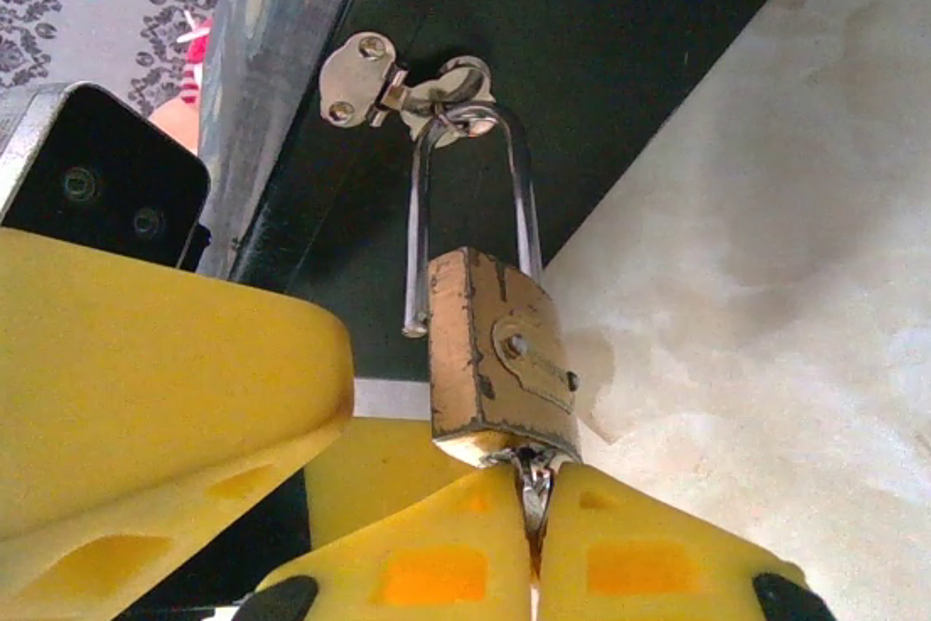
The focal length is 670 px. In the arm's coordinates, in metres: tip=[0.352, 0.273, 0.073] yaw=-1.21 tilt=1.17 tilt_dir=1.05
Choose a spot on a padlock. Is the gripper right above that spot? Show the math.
Padlock: at (498, 365)
Going straight down, the gripper lands at: (527, 504)
Gap right in the picture ≈ 0.009 m, after correcting for the viewing angle (in raw pixels, the point is left of the landing spot)
Gap up in the picture ≈ 0.017 m
Picture right, in the arm's axes = (cos(yaw), sin(yaw)) = (cos(-1.21), sin(-1.21)) = (0.353, -0.936)
Picture up, in the arm's axes = (-sin(yaw), cos(yaw)) = (0.936, 0.353)
Move = gap right × picture right + gap up × picture up = 0.009 × (0.353, -0.936) + 0.017 × (0.936, 0.353) = (0.019, -0.002) m
Target = tip + move = (0.352, 0.273) + (0.019, -0.002) = (0.371, 0.271) m
Length of the move = √(0.019² + (-0.002)²) = 0.019 m
Lined up (within 0.02 m)? 0.019 < 0.02, so yes
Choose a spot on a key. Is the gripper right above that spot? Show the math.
Key: at (527, 483)
Going straight down, the gripper lands at: (527, 504)
Gap right in the picture ≈ 0.008 m
Gap up in the picture ≈ 0.002 m
Picture right, in the arm's axes = (cos(yaw), sin(yaw)) = (cos(-1.21), sin(-1.21)) = (0.353, -0.936)
Picture up, in the arm's axes = (-sin(yaw), cos(yaw)) = (0.936, 0.353)
Move = gap right × picture right + gap up × picture up = 0.008 × (0.353, -0.936) + 0.002 × (0.936, 0.353) = (0.005, -0.007) m
Target = tip + move = (0.352, 0.273) + (0.005, -0.007) = (0.357, 0.266) m
Length of the move = √(0.005² + (-0.007)²) = 0.009 m
Lined up (within 0.02 m)? 0.009 < 0.02, so yes
